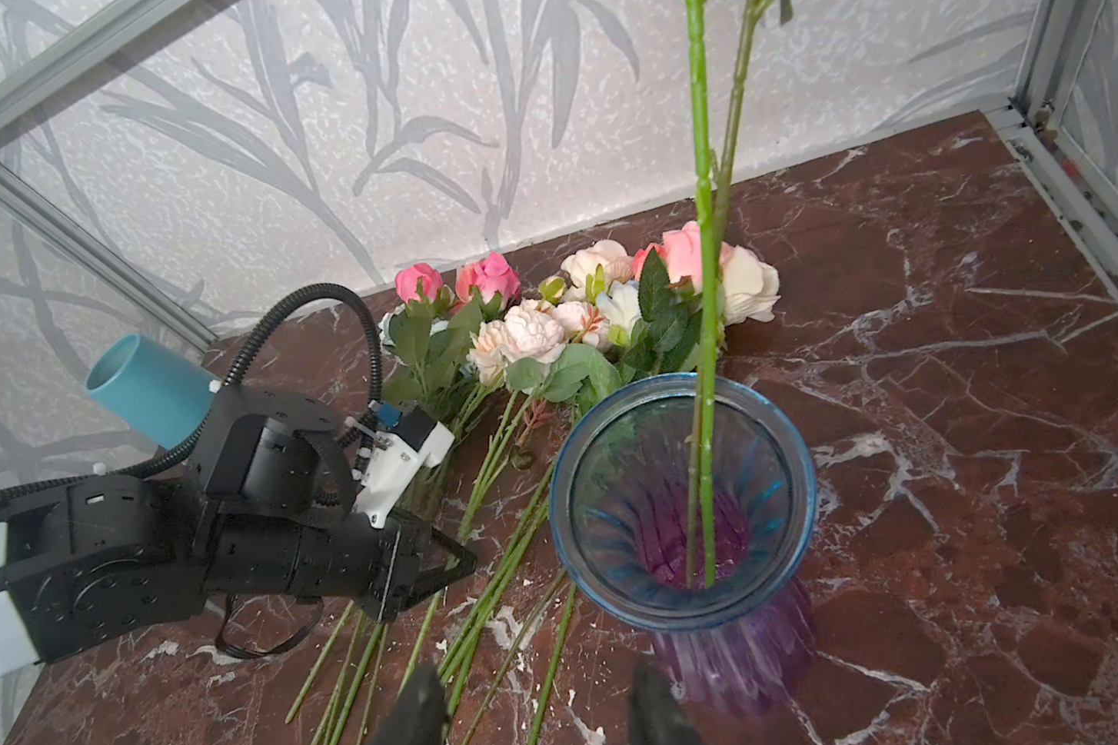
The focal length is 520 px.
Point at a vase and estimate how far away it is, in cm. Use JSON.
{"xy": [604, 531], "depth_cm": 22.6}
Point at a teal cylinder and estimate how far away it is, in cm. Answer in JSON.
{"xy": [148, 384], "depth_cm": 50.2}
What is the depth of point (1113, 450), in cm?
33.1
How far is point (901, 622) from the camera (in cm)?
32.8
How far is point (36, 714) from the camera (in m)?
0.607
